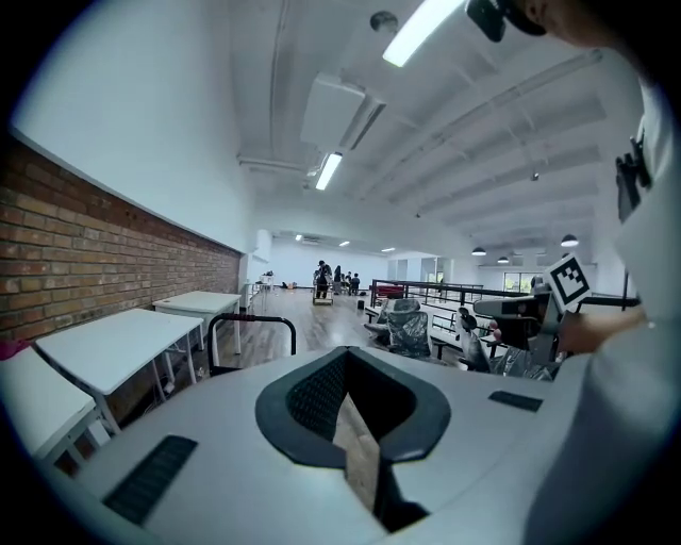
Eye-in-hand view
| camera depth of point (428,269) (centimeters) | 498 |
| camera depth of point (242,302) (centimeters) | 345 |
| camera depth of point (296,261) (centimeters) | 560 |
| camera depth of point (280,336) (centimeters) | 241 |
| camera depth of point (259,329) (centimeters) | 255 |
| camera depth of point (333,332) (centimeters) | 284 |
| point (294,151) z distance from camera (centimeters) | 253 |
